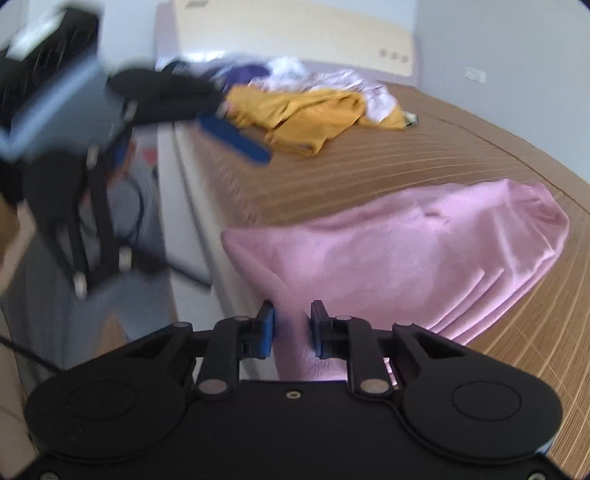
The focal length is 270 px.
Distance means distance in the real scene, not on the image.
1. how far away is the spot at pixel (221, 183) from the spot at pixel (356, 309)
about 244 mm
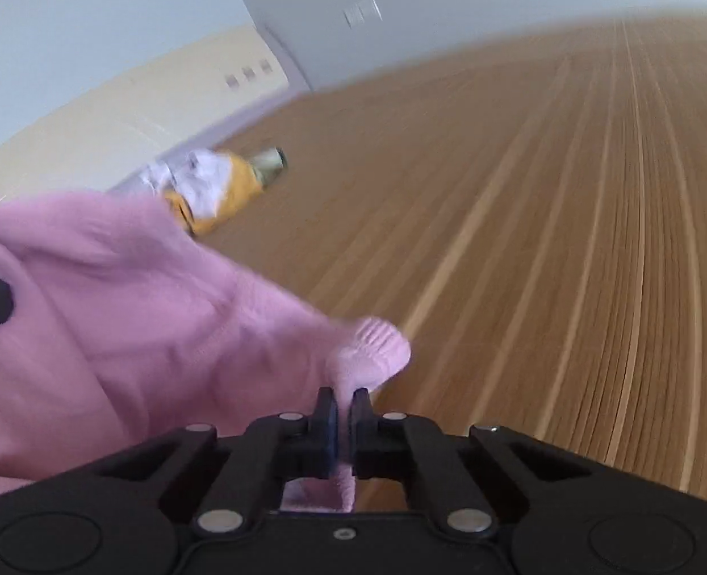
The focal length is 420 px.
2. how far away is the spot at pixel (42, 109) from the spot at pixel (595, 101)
about 1685 mm
